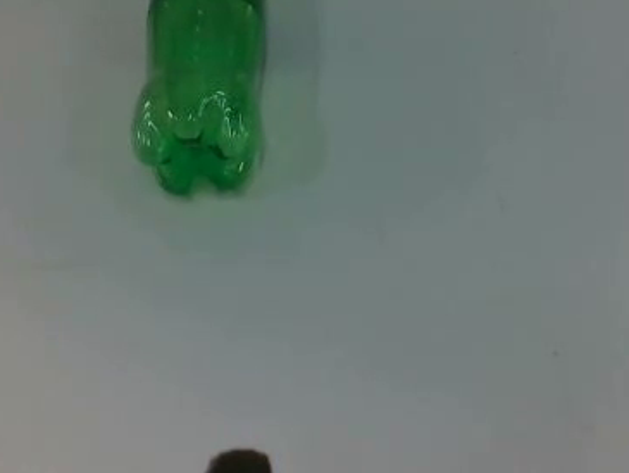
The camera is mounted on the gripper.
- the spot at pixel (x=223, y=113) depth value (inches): 19
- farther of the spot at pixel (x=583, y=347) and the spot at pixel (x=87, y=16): spot at pixel (x=87, y=16)
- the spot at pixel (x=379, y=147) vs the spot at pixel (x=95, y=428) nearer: spot at pixel (x=95, y=428)
